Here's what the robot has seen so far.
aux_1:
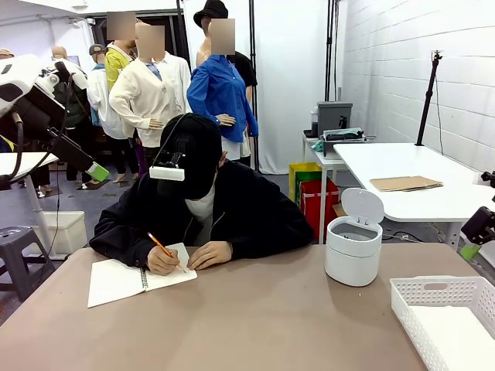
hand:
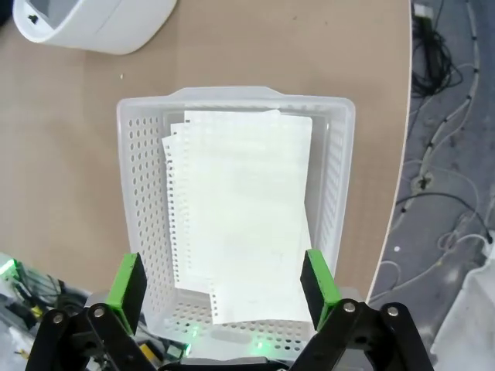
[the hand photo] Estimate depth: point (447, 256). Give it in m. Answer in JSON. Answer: {"value_m": 1.14}
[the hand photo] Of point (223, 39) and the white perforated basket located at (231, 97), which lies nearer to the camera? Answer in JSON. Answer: {"value": "white perforated basket located at (231, 97)"}
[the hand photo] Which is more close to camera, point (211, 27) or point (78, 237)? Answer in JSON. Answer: {"value": "point (211, 27)"}
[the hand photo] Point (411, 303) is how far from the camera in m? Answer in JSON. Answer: {"value_m": 1.26}
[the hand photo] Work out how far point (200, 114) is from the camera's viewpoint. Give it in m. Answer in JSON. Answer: {"value_m": 0.30}
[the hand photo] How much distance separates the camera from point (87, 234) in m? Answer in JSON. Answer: {"value_m": 0.39}
